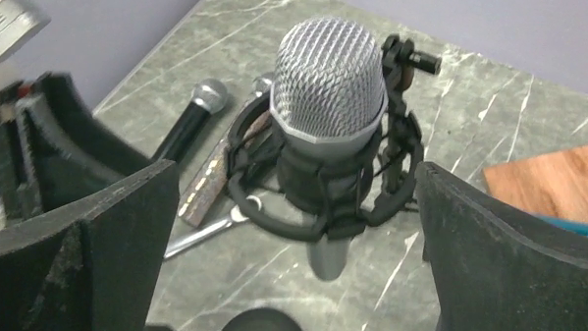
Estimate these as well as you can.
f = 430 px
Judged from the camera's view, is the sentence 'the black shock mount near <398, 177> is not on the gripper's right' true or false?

false

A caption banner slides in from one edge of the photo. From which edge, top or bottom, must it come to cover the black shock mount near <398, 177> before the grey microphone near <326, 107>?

bottom

